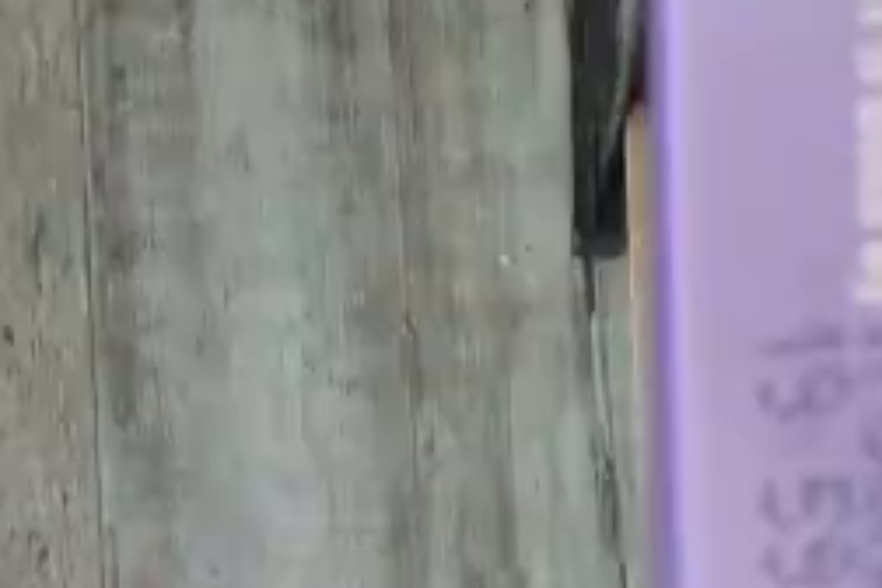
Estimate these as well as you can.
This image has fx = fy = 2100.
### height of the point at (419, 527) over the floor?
approximately 0.00 m

